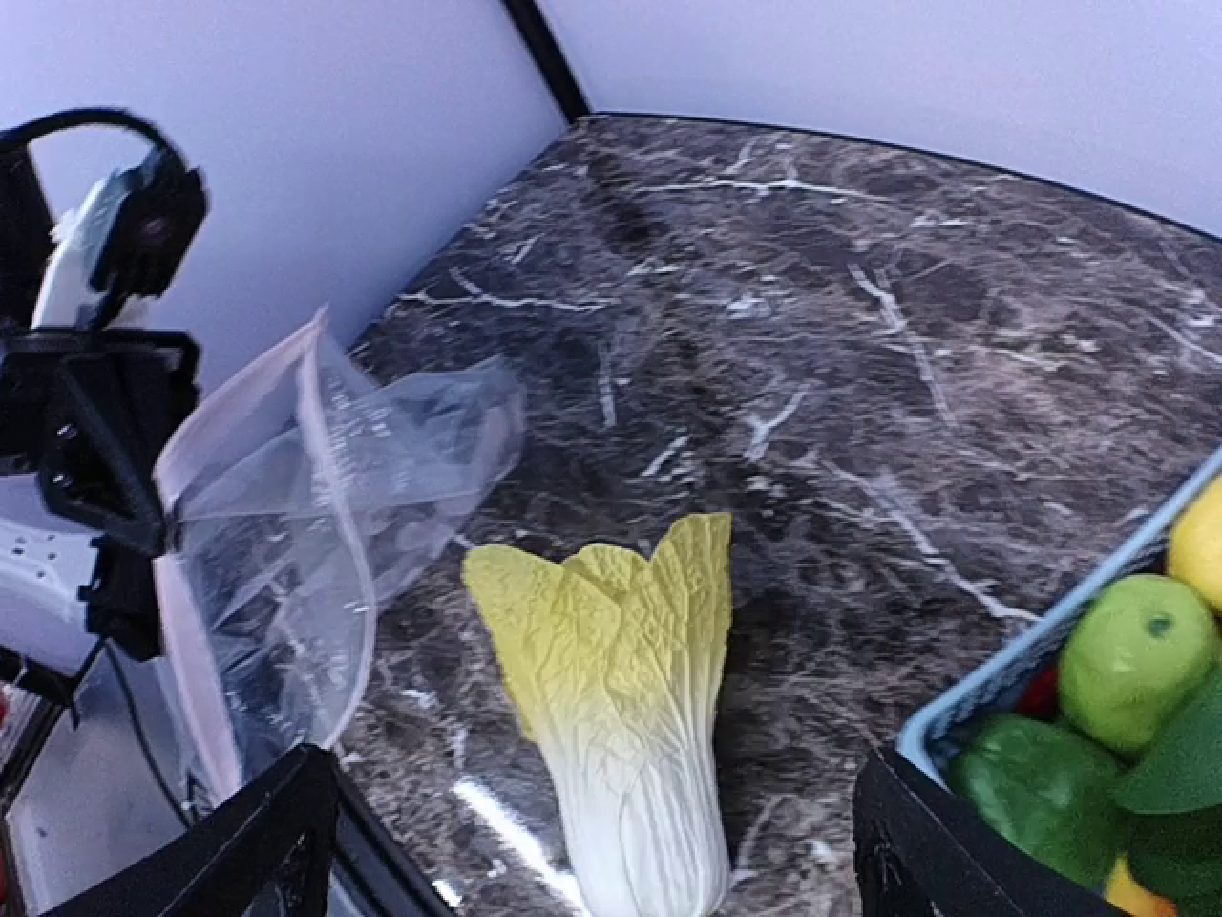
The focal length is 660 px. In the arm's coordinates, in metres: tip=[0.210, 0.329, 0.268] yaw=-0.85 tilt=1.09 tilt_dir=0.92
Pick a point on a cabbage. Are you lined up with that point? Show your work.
Cabbage: at (608, 639)
Going straight down, the gripper lands at: (778, 827)
Error right in the image ≈ -0.058 m
Error up in the image ≈ 0.088 m
Image right, in the arm's axes = (cos(yaw), sin(yaw)) = (cos(-0.85), sin(-0.85)) = (0.660, -0.751)
Image up, in the arm's axes = (-sin(yaw), cos(yaw)) = (0.751, 0.660)
Move = error right × image right + error up × image up = -0.058 × (0.660, -0.751) + 0.088 × (0.751, 0.660) = (0.028, 0.102) m
New position = tip + move = (0.210, 0.329) + (0.028, 0.102) = (0.238, 0.431) m
Length of the move = √(0.028² + 0.102²) = 0.106 m
Lined up (within 0.02 m)? 0.106 ≥ 0.02, so no
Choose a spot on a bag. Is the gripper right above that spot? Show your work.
Bag: at (312, 486)
Going straight down, the gripper lands at: (778, 827)
Error right in the image ≈ -0.117 m
Error up in the image ≈ 0.103 m
Image right, in the arm's axes = (cos(yaw), sin(yaw)) = (cos(-0.85), sin(-0.85)) = (0.660, -0.751)
Image up, in the arm's axes = (-sin(yaw), cos(yaw)) = (0.751, 0.660)
Move = error right × image right + error up × image up = -0.117 × (0.660, -0.751) + 0.103 × (0.751, 0.660) = (0.000, 0.156) m
New position = tip + move = (0.210, 0.329) + (0.000, 0.156) = (0.210, 0.485) m
Length of the move = √(0.000² + 0.156²) = 0.156 m
Lined up (within 0.02 m)? 0.156 ≥ 0.02, so no
